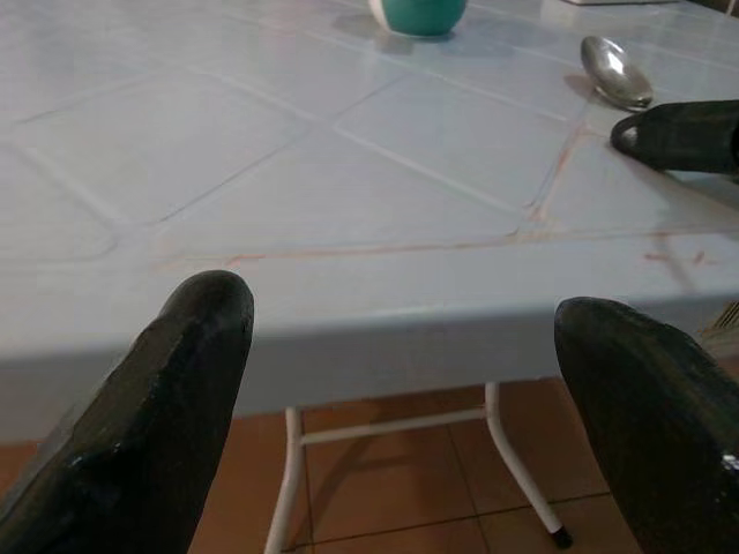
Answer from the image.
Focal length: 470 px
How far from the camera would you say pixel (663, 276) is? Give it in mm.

158 mm.

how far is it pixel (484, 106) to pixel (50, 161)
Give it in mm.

206 mm.

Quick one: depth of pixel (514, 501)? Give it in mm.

840 mm.

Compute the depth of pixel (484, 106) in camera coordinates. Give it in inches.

10.0 in.

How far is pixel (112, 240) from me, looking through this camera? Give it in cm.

14.8 cm.

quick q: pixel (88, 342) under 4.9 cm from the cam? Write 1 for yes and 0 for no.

0

